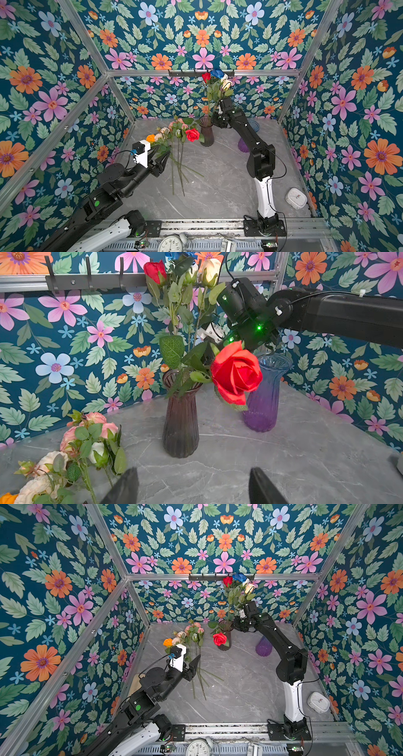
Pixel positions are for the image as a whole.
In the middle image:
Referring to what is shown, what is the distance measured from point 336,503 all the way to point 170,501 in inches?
15.19

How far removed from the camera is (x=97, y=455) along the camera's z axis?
48.3cm

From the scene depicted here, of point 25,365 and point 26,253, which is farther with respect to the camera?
point 25,365

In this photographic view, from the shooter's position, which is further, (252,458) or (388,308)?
(252,458)

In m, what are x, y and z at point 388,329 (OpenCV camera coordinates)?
(0.242, -0.059, 0.256)

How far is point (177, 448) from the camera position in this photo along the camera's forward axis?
1.744ft

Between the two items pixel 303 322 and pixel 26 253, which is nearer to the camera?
pixel 303 322

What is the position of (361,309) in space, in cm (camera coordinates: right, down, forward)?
(21.5, -8.8, 26.5)

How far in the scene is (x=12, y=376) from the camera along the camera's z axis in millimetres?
481

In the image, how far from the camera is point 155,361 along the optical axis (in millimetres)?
701

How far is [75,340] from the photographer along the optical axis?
52.7 centimetres

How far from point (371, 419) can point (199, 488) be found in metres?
0.67

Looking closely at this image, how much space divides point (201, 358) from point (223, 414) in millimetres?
339

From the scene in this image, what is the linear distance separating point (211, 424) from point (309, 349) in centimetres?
52.7

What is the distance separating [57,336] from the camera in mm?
498

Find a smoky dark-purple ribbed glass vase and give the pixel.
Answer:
(180, 426)

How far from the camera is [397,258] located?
0.54 meters

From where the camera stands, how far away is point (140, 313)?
0.59 metres
